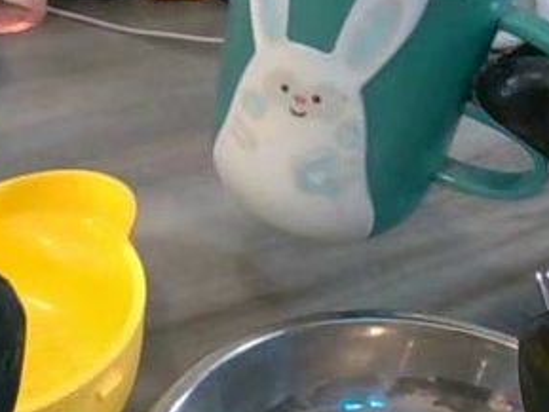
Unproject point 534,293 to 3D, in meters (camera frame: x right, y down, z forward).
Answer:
(0.103, 0.035, 0.313)

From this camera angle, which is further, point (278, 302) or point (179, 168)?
point (179, 168)

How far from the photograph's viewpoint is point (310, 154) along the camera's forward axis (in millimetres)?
225

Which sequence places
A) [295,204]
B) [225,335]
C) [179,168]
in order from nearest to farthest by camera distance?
1. [295,204]
2. [225,335]
3. [179,168]

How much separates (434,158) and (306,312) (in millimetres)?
81

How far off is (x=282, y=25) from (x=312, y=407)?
10.9 cm

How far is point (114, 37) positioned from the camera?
1.719 feet

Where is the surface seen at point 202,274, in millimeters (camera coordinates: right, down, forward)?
(-28, 27, 299)

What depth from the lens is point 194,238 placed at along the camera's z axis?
1.052ft

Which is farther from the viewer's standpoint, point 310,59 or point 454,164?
point 454,164

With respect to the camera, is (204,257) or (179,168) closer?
(204,257)

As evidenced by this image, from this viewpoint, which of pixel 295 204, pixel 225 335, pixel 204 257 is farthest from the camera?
pixel 204 257

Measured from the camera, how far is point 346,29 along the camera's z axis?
0.20m

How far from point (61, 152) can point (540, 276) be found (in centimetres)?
22.7

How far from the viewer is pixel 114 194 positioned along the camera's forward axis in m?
0.24

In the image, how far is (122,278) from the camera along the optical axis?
0.22 metres

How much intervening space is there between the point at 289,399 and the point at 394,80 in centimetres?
9.5

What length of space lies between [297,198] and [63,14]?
0.37 meters

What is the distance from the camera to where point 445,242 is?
1.114 ft

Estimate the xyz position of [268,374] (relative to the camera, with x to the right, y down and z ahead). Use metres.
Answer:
(-0.002, 0.049, 0.223)

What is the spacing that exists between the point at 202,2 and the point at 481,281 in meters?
0.37

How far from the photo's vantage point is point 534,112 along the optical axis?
0.696 feet

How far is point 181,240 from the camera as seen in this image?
0.32 metres
